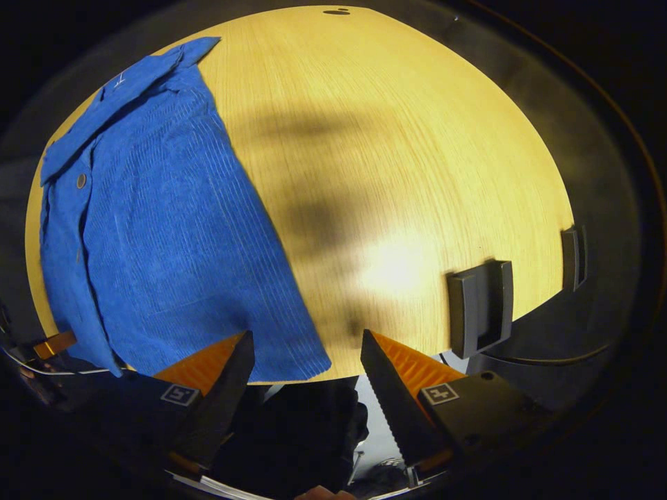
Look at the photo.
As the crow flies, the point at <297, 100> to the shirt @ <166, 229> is 16.1 cm.
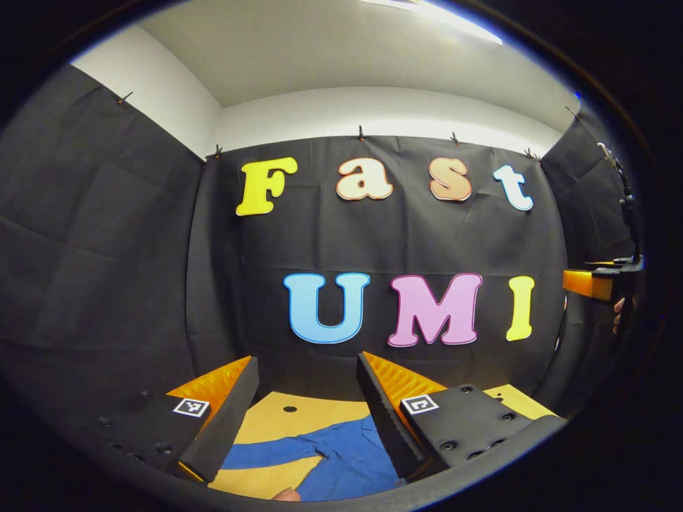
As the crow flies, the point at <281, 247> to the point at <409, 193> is 60.0 cm.
